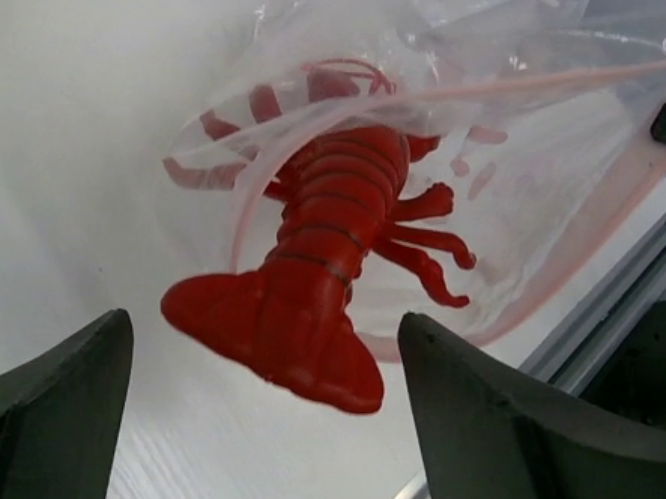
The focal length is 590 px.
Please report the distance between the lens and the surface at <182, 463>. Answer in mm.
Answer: about 307 millimeters
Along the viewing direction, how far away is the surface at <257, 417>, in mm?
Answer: about 338 millimeters
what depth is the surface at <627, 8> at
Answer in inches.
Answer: about 27 inches
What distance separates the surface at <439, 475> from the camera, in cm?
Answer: about 12 centimeters
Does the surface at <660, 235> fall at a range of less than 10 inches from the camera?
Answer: no
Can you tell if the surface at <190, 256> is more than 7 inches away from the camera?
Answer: yes
